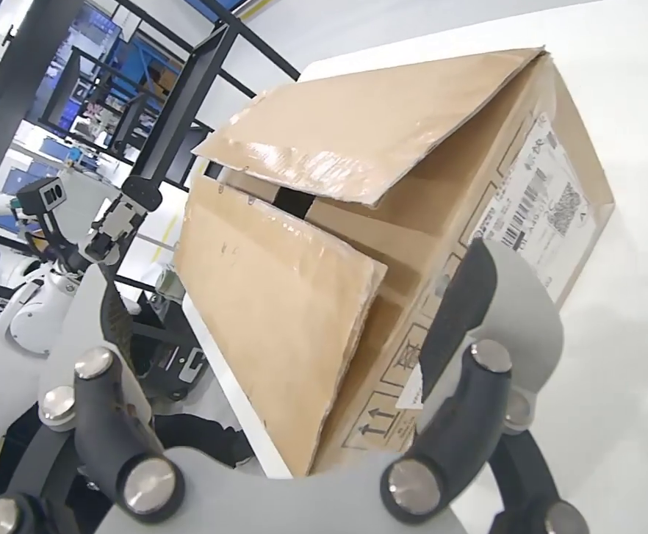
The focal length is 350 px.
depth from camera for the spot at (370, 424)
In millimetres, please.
Roughly 184 millimetres from the viewpoint.

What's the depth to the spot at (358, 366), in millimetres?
Depth: 178 millimetres.

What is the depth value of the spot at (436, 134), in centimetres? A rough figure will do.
The spot at (436, 134) sits about 15 centimetres away.

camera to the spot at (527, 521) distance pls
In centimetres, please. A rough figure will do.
The spot at (527, 521) sits about 7 centimetres away.

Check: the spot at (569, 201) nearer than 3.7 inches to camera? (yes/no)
No

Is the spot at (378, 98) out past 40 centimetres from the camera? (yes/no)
No

